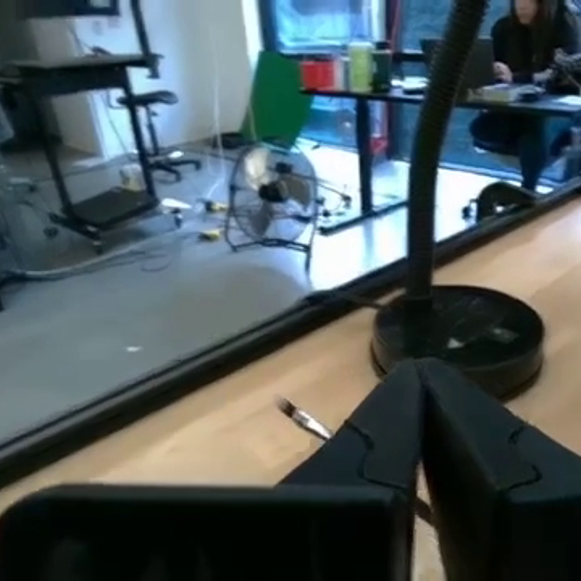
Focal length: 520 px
What's the sideways direction that gets the gripper clear of the black desk lamp at column 467, row 325?

left

To bring the black desk lamp at column 467, row 325 to the thin dark-handled makeup brush at column 294, row 413, should the robot move it toward the left or the right side of the image?

left

Considering only the image's vertical axis, to reach the thin dark-handled makeup brush at column 294, row 413, which way does the black desk lamp at column 467, row 325 need to move?

down

